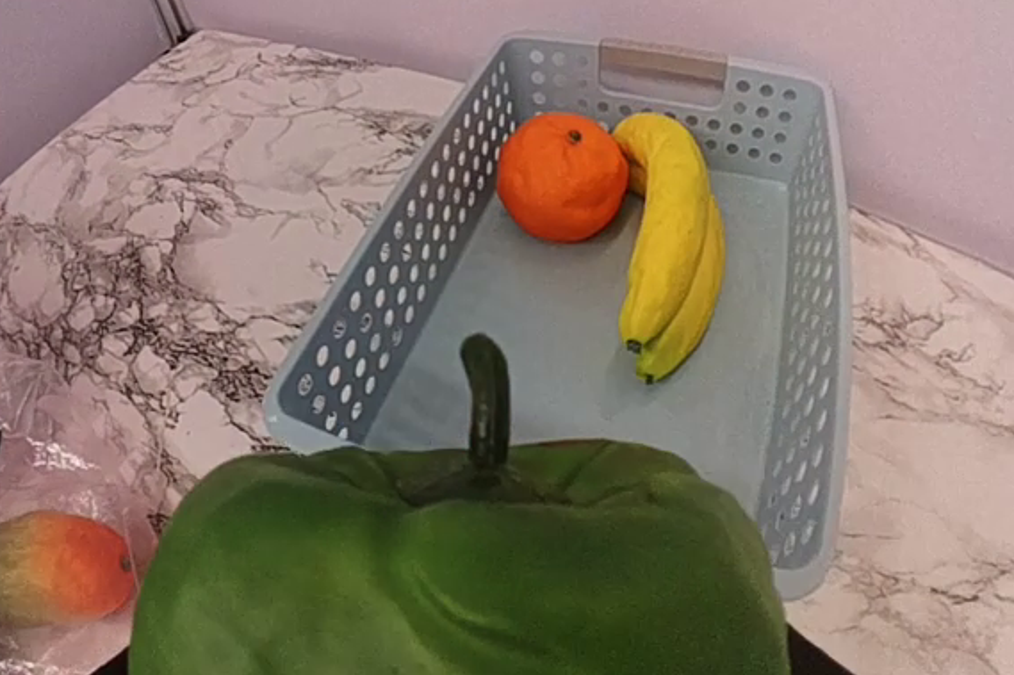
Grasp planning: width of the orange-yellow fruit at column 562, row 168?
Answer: 7.0 centimeters
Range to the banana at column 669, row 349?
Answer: 27.7 centimeters
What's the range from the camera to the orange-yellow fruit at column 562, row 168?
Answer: 31.6 centimeters
